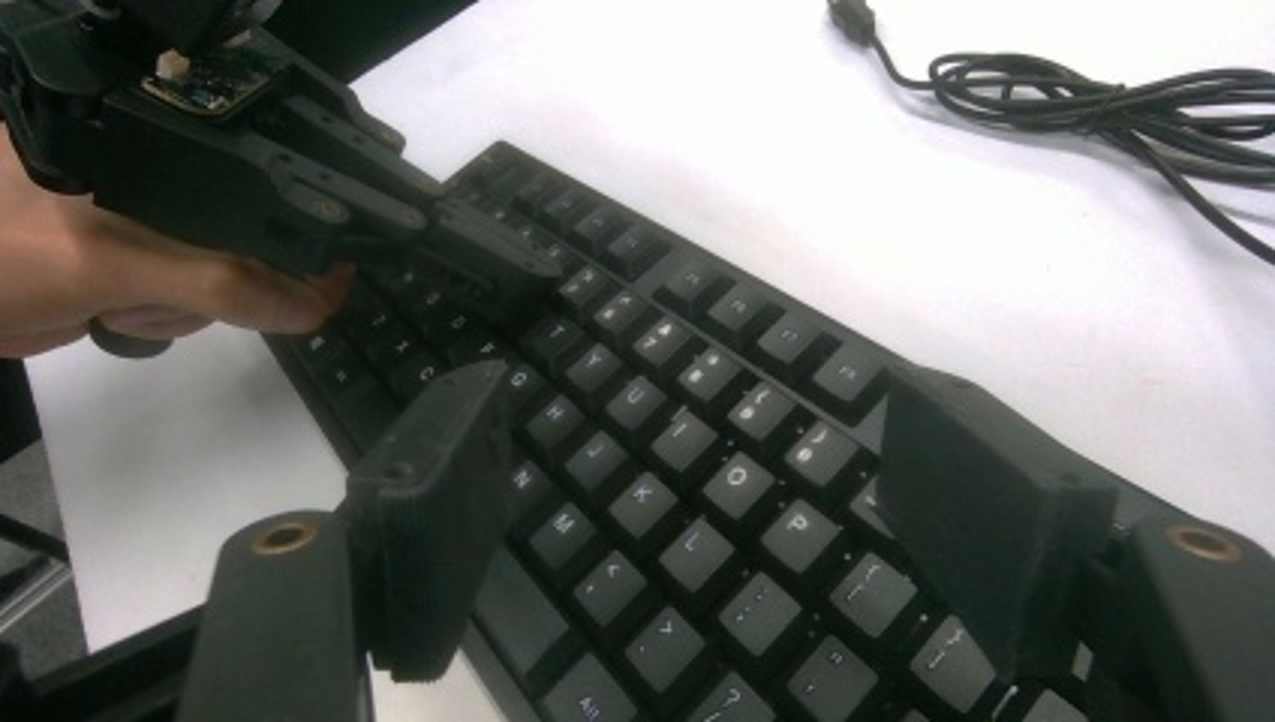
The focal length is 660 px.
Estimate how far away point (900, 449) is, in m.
0.094
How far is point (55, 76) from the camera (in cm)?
14.6
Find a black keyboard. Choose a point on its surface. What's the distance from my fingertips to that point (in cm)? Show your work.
Where the fingertips would meet: at (688, 399), depth ≈ 11.2 cm
Black keyboard: at (705, 594), depth ≈ 14.4 cm
Ahead = object depth − fingertip depth = 14.4 − 11.2 = 3.2 cm
Right of the fingertips ≈ 0.6 cm
Down from the fingertips ≈ 4.5 cm
Total distance = √(ahead² + right² + down²) = √(3.2² + 0.6² + 4.5²) = 5.6 cm
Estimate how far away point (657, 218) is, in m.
0.258
